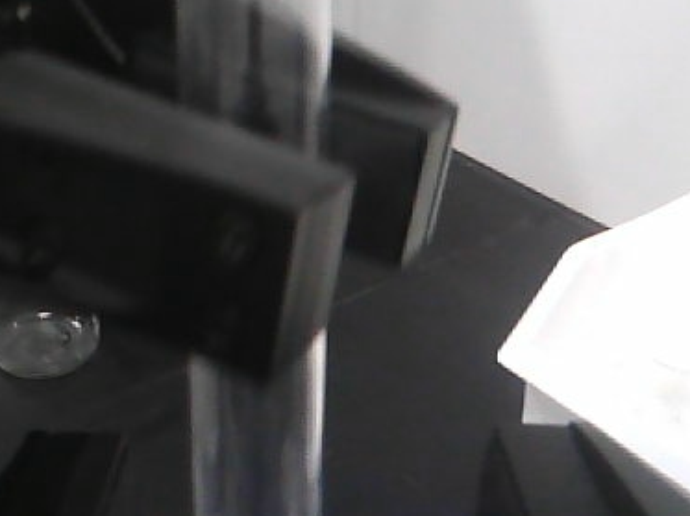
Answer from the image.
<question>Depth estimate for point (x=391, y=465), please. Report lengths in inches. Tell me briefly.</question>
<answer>Close to 21.8 inches.</answer>
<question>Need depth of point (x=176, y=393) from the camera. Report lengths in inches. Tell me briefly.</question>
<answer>Roughly 22.9 inches from the viewpoint.</answer>
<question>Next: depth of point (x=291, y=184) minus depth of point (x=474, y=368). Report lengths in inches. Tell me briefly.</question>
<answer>I'd say -22.2 inches.</answer>
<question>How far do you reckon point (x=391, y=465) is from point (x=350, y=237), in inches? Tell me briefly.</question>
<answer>Straight line: 16.3 inches.</answer>
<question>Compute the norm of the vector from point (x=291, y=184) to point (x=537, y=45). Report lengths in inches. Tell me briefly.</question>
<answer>Straight line: 29.6 inches.</answer>
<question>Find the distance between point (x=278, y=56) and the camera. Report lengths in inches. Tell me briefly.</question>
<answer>Looks like 4.2 inches.</answer>
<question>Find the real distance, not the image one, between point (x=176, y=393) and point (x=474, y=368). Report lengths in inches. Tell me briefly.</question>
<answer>Straight line: 8.2 inches.</answer>
